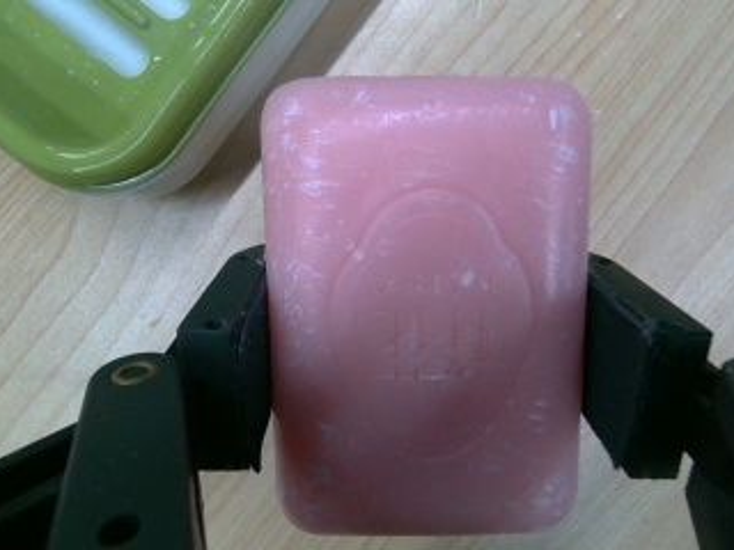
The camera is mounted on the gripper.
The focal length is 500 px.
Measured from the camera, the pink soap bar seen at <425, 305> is 7 centimeters away.
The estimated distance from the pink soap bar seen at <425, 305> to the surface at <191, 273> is 9 centimeters.
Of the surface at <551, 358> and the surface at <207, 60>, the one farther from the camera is the surface at <207, 60>.
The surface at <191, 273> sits 14 centimeters from the camera.
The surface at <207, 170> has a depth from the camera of 13 centimeters.
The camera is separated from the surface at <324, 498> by 7 centimeters.
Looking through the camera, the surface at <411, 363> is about 7 centimeters away.
